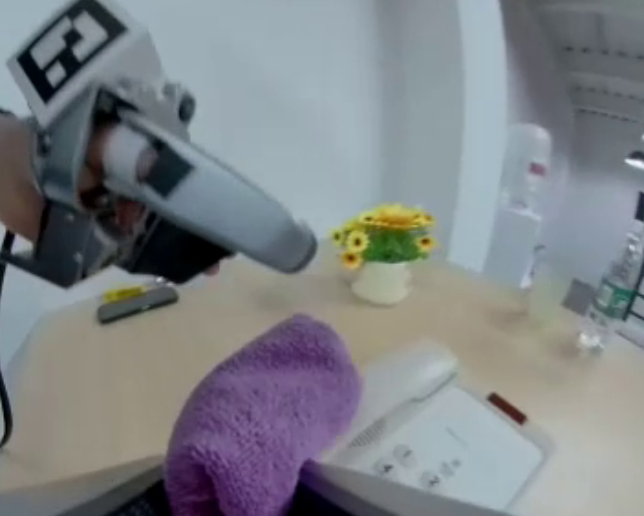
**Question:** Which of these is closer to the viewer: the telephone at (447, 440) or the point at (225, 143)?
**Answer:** Of the telephone at (447, 440) and the point at (225, 143), the shallower in depth is the telephone at (447, 440).

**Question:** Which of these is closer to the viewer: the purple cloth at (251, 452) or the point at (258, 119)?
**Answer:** Of the purple cloth at (251, 452) and the point at (258, 119), the shallower in depth is the purple cloth at (251, 452).

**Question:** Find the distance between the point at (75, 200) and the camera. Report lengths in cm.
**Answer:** The z-distance from the camera to the point at (75, 200) is 9.8 centimeters.

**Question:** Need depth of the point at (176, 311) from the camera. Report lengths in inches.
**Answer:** In this image, the depth of the point at (176, 311) is roughly 18.4 inches.

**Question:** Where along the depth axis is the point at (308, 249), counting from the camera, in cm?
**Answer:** In this image, the depth of the point at (308, 249) is roughly 12.6 centimeters.

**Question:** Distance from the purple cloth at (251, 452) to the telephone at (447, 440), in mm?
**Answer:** Measured in 3D, the distance from the telephone at (447, 440) to the purple cloth at (251, 452) is 190 millimeters.

